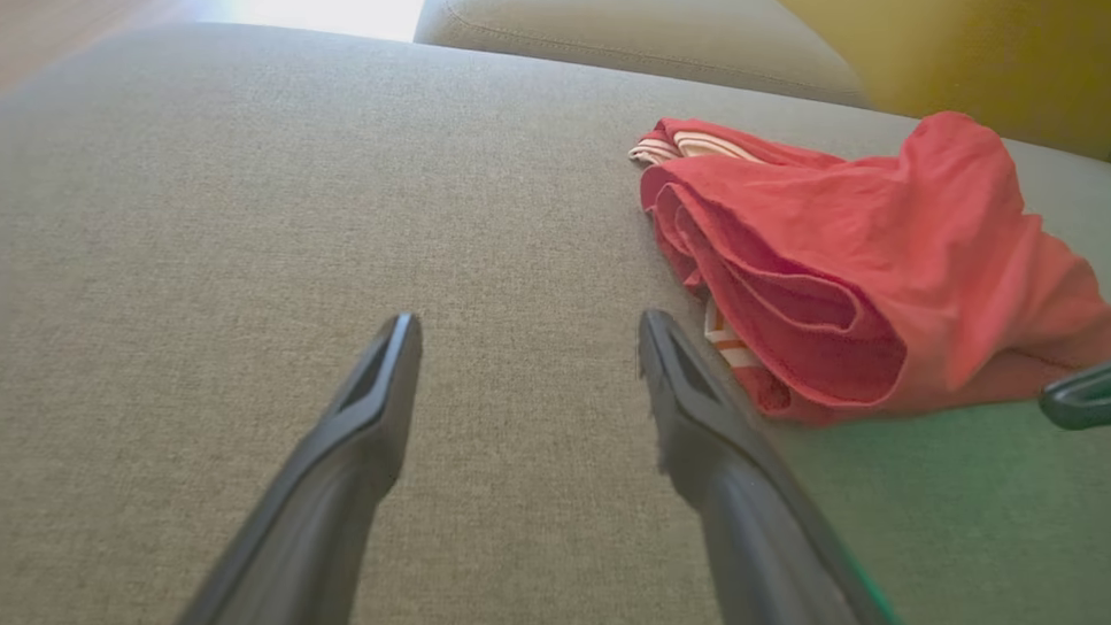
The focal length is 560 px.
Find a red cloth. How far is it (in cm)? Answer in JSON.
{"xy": [890, 315], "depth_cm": 17.5}
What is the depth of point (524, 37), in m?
0.610
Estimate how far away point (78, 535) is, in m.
0.144
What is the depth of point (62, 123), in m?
0.276
